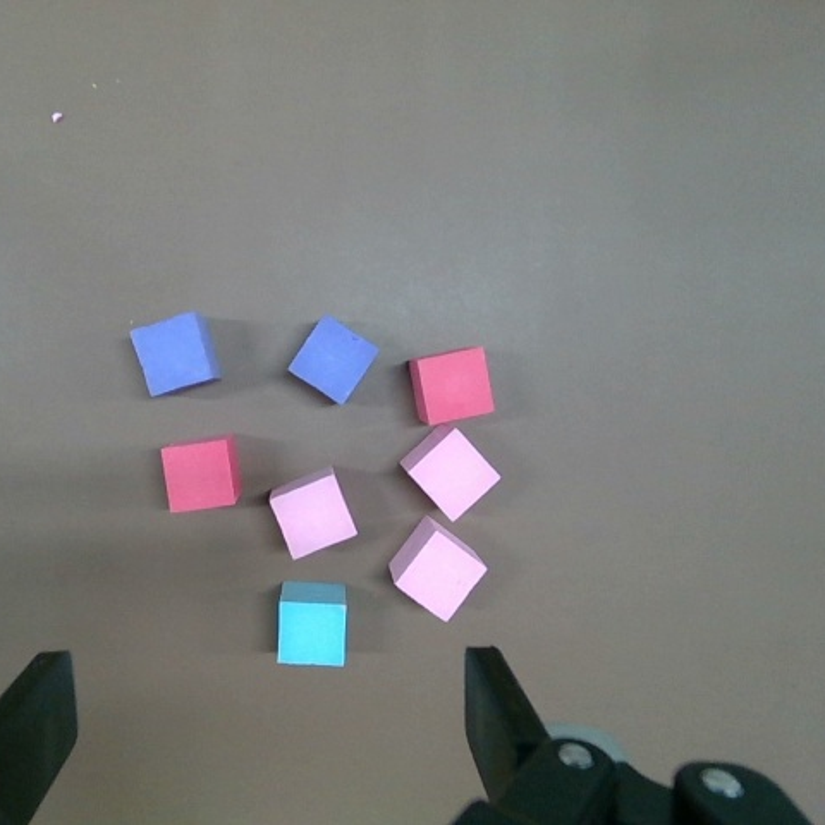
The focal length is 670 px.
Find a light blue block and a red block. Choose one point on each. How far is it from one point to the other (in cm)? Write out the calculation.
Light blue block: at (313, 605), depth: about 60.7 cm
Red block: at (198, 468), depth: about 59.3 cm
Offset across the image: about 16.3 cm
Depth offset = 60.7 - 59.3 = 1.4 cm
Straight-line distance = sqrt(offset across the image^2 + depth offset^2) = sqrt(16.3^2 + 1.4^2) = 16.4 cm
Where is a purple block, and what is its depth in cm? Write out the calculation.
Location: (446, 464)
Edges: (426, 492), (474, 448)
Apparent span = sqrt((474 - 426)^2 + (492 - 448)^2) = 65 px
Physical span: about 5.8 cm
Distance = focal length * physical span / apparent span = 670 * 5.8 / 65 = 59.8 cm
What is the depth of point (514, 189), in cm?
63.1
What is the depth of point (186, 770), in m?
0.673
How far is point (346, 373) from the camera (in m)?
0.588
